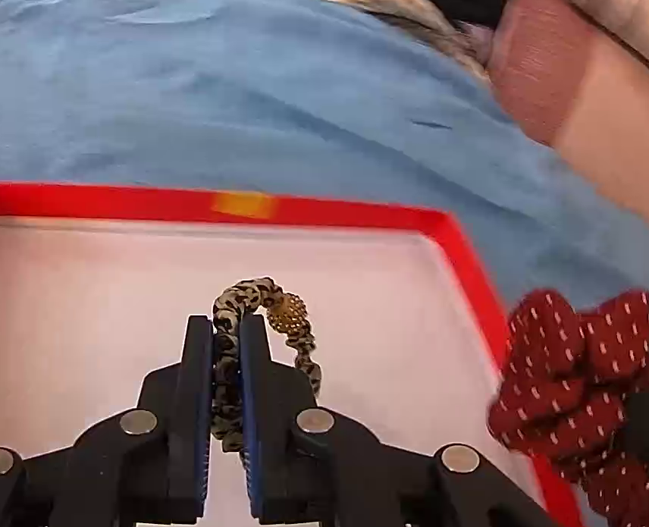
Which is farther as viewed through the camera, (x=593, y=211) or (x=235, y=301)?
(x=593, y=211)

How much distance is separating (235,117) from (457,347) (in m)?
0.210

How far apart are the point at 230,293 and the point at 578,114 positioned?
1.808 ft

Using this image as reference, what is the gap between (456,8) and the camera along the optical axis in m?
0.532

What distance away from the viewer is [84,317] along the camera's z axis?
0.176 m

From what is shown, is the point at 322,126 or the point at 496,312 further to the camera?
the point at 322,126

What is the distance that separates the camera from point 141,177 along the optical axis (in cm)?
24.1

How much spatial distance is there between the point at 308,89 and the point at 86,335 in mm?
274

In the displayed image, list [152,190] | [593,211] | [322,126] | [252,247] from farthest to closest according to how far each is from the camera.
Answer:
1. [593,211]
2. [322,126]
3. [252,247]
4. [152,190]

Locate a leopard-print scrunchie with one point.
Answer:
(242, 308)

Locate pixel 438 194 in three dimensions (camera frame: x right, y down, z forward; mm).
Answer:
(88, -50, 344)

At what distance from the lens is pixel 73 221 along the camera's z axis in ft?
0.638

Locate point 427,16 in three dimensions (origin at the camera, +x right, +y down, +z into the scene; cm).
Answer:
(13.6, -28.5, 49.0)

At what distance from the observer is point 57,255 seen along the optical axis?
18.4 cm

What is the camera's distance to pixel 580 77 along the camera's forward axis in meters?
0.491

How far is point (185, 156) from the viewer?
0.872ft

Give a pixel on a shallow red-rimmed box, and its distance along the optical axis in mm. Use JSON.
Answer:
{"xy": [110, 206], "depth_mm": 198}

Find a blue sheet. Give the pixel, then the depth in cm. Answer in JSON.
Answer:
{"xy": [49, 81], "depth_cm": 25.9}

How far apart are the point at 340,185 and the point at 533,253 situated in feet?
0.557

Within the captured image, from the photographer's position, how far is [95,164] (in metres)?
0.233
